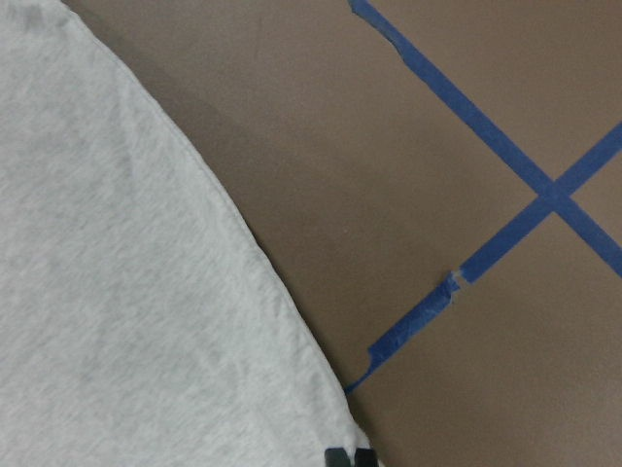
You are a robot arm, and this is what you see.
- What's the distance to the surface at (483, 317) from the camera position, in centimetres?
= 21.4
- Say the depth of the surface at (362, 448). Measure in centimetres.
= 17.1
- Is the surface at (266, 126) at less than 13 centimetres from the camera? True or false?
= false
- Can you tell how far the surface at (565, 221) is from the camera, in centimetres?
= 21.4
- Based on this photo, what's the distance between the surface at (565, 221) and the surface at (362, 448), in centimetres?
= 14.0
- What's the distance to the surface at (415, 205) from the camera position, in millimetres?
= 223
